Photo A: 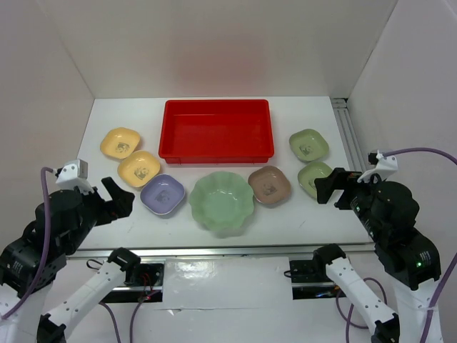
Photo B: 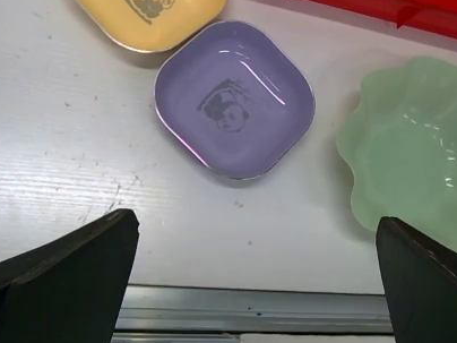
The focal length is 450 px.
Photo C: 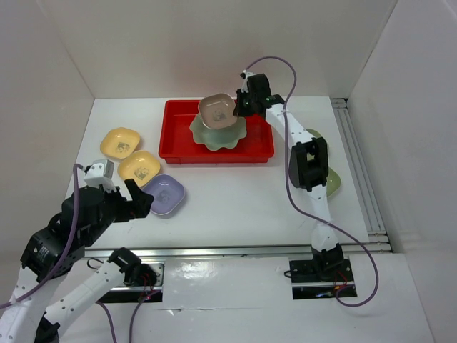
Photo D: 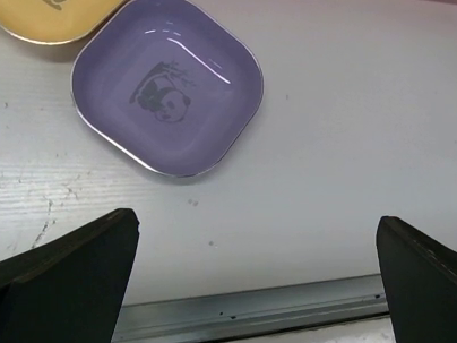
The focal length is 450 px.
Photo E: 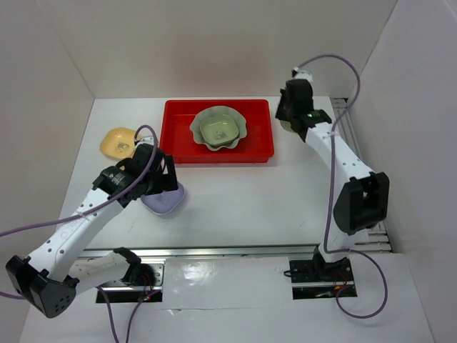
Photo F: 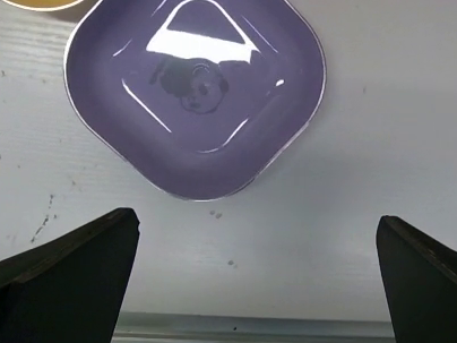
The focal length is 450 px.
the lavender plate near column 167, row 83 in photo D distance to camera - 415 mm
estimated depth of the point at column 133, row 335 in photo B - 417 mm
